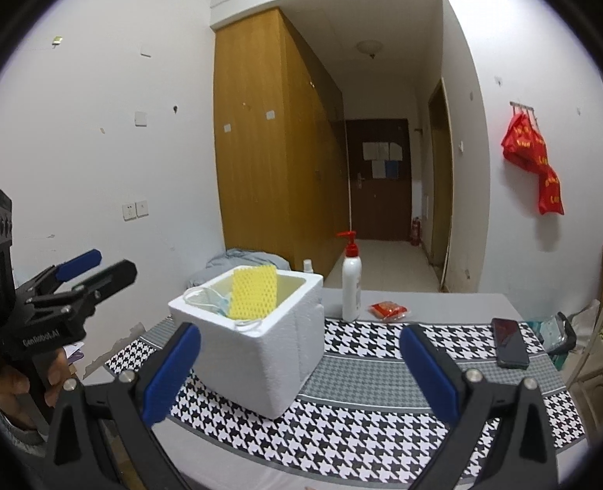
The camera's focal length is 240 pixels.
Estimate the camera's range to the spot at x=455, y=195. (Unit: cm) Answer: 171cm.
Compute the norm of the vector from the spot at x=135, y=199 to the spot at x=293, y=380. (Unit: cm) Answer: 125cm.
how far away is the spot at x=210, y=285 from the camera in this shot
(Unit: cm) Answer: 37cm.
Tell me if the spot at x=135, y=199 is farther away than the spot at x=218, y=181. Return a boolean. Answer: False
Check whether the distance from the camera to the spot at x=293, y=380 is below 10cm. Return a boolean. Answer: False
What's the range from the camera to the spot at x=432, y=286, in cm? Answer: 218cm.
